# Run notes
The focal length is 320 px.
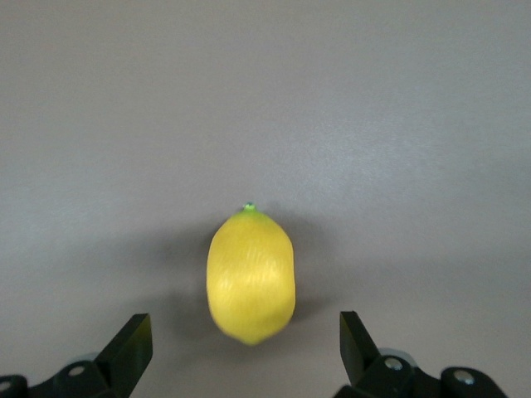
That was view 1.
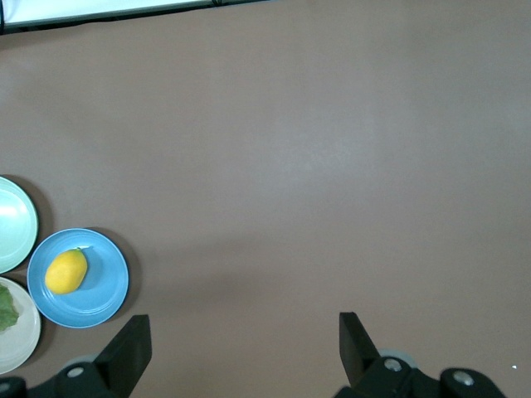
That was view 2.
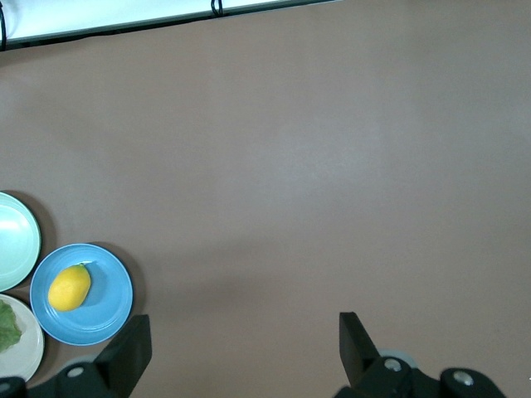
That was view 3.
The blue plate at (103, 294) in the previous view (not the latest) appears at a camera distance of 25.0 inches.
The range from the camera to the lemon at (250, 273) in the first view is 7.8 inches.
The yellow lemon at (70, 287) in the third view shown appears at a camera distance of 22.8 inches.
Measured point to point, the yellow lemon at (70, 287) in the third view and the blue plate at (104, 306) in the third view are 3.0 inches apart.
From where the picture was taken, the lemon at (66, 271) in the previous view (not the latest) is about 23.2 inches away.
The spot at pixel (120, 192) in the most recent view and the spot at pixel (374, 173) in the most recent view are 19.8 inches apart.
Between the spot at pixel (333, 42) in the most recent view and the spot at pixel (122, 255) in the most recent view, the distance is 23.3 inches.
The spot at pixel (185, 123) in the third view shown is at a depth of 24.8 inches.
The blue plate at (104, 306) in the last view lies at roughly 24.6 inches from the camera.
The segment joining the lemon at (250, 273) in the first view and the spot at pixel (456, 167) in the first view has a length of 6.7 inches.
